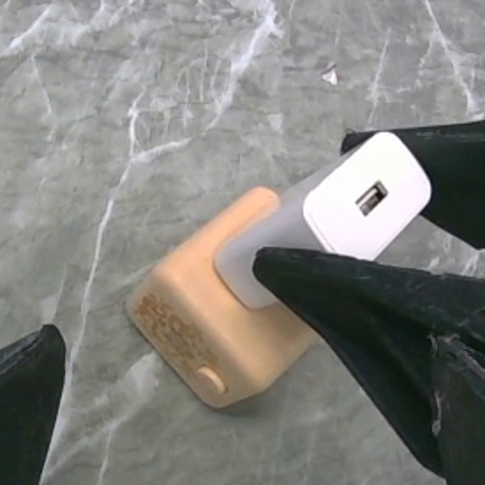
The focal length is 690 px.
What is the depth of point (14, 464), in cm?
12.3
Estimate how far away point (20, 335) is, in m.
0.258
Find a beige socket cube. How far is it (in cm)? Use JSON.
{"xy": [230, 348], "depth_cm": 23.3}
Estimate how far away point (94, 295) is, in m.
0.274
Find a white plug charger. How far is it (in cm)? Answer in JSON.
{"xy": [351, 207], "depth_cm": 20.3}
